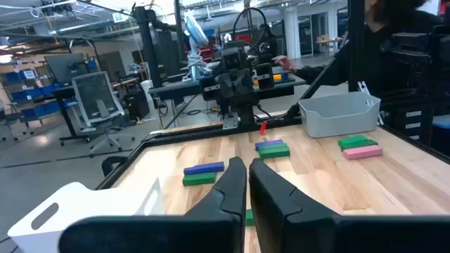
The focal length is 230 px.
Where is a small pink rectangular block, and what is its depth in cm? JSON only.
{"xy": [368, 151], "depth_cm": 49.1}
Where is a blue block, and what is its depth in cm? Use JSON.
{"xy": [216, 167], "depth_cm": 53.9}
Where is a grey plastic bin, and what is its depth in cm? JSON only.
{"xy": [336, 120], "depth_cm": 60.3}
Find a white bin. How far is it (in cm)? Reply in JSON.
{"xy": [77, 203], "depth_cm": 43.8}
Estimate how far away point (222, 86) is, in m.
0.569
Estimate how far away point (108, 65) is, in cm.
464.0
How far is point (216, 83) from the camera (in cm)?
60.2
